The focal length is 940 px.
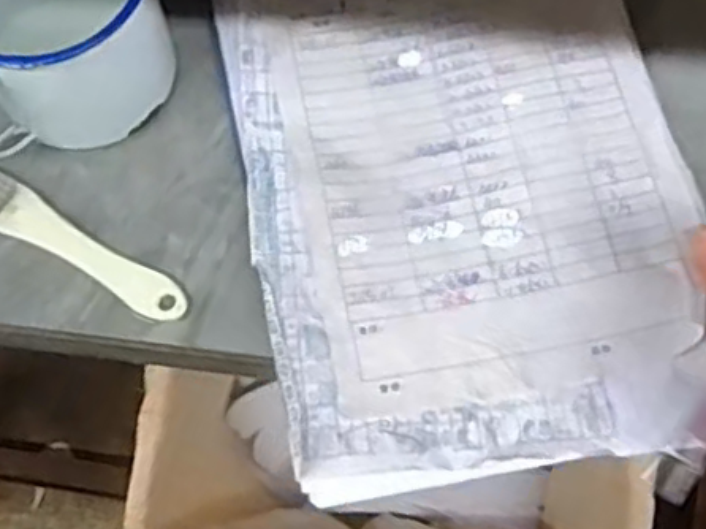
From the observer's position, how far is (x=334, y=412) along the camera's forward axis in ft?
1.411

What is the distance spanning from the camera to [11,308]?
47.3 cm

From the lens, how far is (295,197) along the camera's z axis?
0.476 meters

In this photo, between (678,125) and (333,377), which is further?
(678,125)

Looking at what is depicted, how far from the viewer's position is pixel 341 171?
0.482m

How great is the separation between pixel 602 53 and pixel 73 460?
1141mm

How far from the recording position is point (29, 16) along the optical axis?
0.503 meters

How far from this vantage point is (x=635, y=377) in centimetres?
43.7

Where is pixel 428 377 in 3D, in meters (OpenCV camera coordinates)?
(0.035, 0.053, 0.443)

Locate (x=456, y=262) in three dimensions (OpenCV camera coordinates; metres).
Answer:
(0.051, -0.001, 0.466)

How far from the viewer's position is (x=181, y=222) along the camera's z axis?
0.489 metres

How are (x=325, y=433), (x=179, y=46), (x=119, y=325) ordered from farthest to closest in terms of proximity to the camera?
(x=179, y=46)
(x=119, y=325)
(x=325, y=433)

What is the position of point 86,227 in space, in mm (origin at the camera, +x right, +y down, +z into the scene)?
(-140, -20, 485)

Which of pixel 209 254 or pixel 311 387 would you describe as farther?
pixel 209 254

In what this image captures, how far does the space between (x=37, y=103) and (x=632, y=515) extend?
0.639 meters

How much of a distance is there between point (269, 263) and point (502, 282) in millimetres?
114

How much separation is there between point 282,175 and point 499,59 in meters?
0.133

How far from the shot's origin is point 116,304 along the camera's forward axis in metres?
0.472

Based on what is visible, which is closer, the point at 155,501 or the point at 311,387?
the point at 311,387

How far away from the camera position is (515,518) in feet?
3.754

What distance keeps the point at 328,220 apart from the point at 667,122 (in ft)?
0.604

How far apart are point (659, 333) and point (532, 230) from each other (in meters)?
0.077

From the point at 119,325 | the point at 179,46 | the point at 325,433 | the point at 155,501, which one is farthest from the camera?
the point at 155,501
